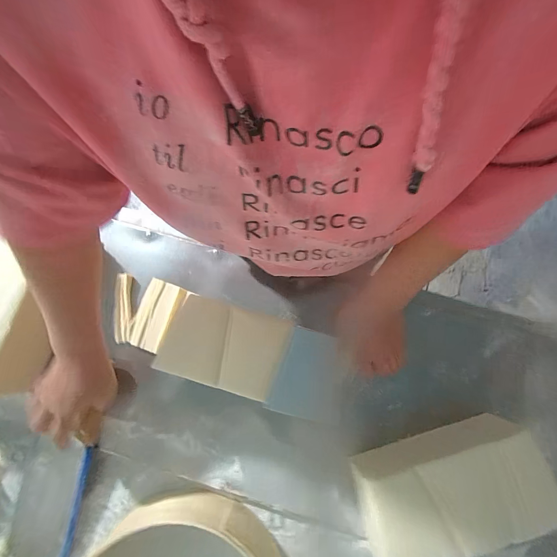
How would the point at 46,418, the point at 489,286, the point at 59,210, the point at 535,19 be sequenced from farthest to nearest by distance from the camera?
the point at 489,286, the point at 46,418, the point at 59,210, the point at 535,19

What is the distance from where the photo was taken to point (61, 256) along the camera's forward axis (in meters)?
0.32

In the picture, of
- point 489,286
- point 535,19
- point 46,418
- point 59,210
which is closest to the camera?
point 535,19

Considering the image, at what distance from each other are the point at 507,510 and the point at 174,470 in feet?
1.45

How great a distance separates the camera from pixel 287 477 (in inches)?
17.56

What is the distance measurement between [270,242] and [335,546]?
46.9cm

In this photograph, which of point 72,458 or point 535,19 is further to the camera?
point 72,458

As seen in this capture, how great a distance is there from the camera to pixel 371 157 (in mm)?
180

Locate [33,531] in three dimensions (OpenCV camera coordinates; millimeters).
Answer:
(-363, 374, 456)

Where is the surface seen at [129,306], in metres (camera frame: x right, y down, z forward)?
(-0.248, 0.044, 0.495)

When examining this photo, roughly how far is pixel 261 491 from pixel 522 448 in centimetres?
35.3

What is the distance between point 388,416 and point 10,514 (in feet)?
1.92

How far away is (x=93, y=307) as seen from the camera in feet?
1.20

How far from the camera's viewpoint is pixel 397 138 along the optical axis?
16.4cm

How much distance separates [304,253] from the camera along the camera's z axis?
297mm

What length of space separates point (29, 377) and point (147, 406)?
0.19 m

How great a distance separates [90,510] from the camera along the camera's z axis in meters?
0.46

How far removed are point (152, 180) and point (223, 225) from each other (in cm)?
6.7

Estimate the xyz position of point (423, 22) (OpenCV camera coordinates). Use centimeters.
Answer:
(5.9, -10.5, 11.4)

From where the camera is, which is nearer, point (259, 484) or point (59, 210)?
point (59, 210)

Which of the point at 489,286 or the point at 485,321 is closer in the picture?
the point at 485,321

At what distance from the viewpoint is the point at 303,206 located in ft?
0.73

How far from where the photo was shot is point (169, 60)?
14.2 centimetres
